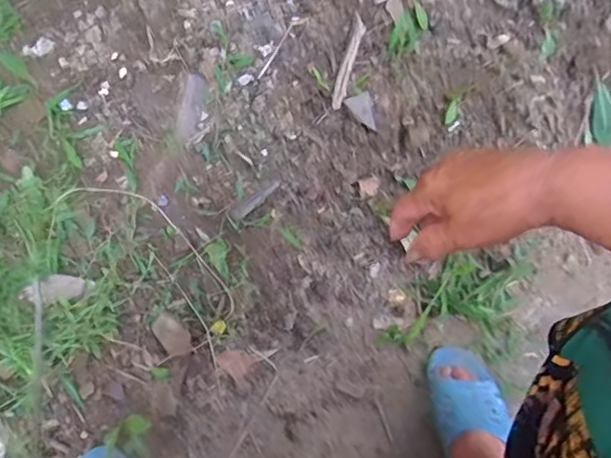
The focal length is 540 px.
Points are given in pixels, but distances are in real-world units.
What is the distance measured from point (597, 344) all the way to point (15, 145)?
671mm

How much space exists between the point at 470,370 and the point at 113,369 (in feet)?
1.442

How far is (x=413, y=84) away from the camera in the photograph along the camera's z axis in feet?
2.490

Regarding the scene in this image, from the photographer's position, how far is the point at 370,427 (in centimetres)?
68.2

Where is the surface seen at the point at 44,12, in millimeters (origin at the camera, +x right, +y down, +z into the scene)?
(-380, -316, 758)

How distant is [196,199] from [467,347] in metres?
0.410

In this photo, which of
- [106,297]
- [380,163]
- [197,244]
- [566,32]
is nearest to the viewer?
[106,297]

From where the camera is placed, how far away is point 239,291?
691 mm

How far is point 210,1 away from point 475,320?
1.791 feet

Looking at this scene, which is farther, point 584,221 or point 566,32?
point 566,32

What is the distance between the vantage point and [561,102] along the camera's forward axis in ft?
2.896

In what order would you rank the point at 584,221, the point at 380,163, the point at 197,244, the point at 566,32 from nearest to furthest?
the point at 584,221 < the point at 197,244 < the point at 380,163 < the point at 566,32

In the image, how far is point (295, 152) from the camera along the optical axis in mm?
717

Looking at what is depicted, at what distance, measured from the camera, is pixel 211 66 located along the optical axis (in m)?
0.701

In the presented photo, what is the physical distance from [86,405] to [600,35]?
3.060 feet

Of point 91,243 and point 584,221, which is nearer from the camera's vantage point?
point 584,221

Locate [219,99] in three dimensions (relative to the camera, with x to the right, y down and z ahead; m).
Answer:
(-0.115, -0.170, 0.705)

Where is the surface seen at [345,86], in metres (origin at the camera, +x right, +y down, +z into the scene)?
(0.050, -0.187, 0.724)

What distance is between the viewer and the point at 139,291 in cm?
63.2

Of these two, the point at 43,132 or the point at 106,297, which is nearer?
the point at 106,297

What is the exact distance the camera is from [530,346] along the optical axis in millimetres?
752

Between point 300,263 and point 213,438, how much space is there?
0.812 ft

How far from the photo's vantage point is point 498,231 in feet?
1.189
